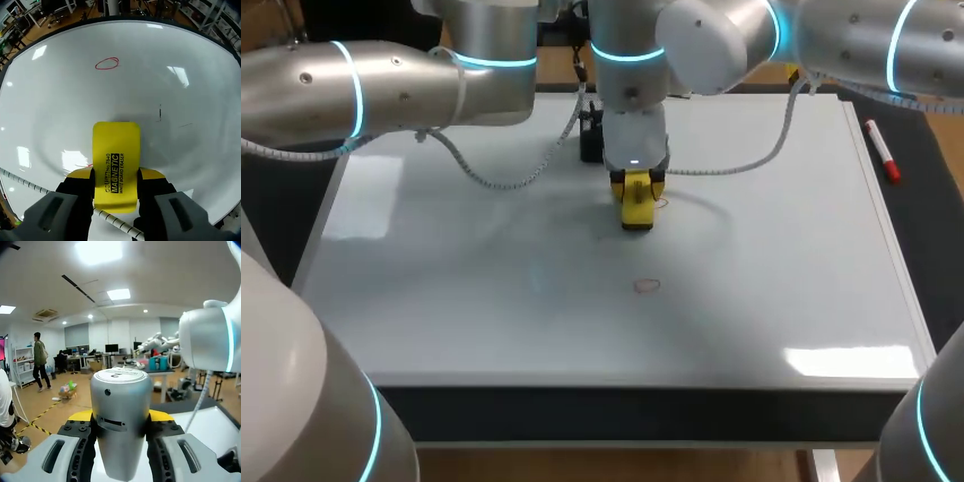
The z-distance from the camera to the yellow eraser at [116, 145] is 0.09 m.
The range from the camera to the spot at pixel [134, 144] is 0.10 m.
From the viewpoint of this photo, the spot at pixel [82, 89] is 0.15 m away.
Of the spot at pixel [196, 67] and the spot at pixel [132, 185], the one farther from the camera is the spot at pixel [196, 67].
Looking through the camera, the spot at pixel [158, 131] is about 0.14 m away.
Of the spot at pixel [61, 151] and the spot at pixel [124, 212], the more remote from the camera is the spot at pixel [61, 151].
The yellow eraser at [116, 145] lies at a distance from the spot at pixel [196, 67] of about 0.21 m.
